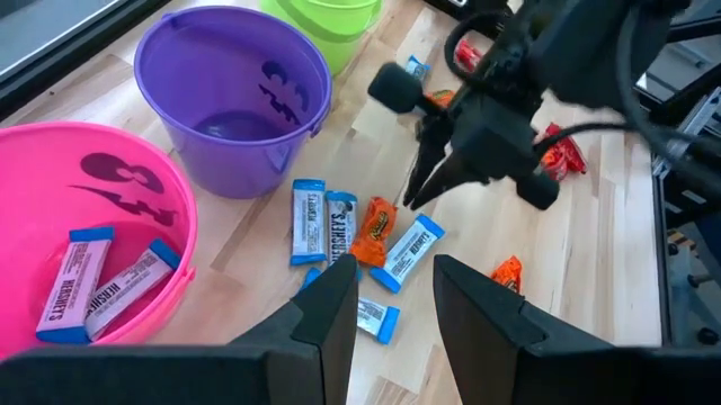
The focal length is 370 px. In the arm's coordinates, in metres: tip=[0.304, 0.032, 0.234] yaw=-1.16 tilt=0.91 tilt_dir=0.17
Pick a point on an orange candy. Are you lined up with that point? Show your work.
Orange candy: at (379, 221)
Where the gripper would land if lowered straight down: (293, 364)
Offset right in the picture ≈ 0.071 m
Offset up in the picture ≈ 0.136 m
Picture right, in the arm's axes = (cos(yaw), sin(yaw)) = (cos(-1.16), sin(-1.16)) = (0.399, -0.917)
Picture up, in the arm's axes = (-sin(yaw), cos(yaw)) = (0.917, 0.399)
Move = offset right × picture right + offset up × picture up = 0.071 × (0.399, -0.917) + 0.136 × (0.917, 0.399) = (0.153, -0.011) m
New position = tip + move = (0.304, 0.032) + (0.153, -0.011) = (0.457, 0.021) m
Length of the move = √(0.153² + (-0.011)²) = 0.153 m
Lined up (within 0.02 m)? 0.153 ≥ 0.02, so no
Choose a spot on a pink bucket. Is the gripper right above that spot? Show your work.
Pink bucket: at (88, 178)
Where the gripper would land if lowered straight down: (293, 364)
Offset right in the picture ≈ -0.170 m
Offset up in the picture ≈ 0.111 m
Picture right, in the arm's axes = (cos(yaw), sin(yaw)) = (cos(-1.16), sin(-1.16)) = (0.399, -0.917)
Picture up, in the arm's axes = (-sin(yaw), cos(yaw)) = (0.917, 0.399)
Move = offset right × picture right + offset up × picture up = -0.170 × (0.399, -0.917) + 0.111 × (0.917, 0.399) = (0.034, 0.200) m
New position = tip + move = (0.304, 0.032) + (0.034, 0.200) = (0.338, 0.232) m
Length of the move = √(0.034² + 0.200²) = 0.203 m
Lined up (within 0.02 m)? 0.203 ≥ 0.02, so no
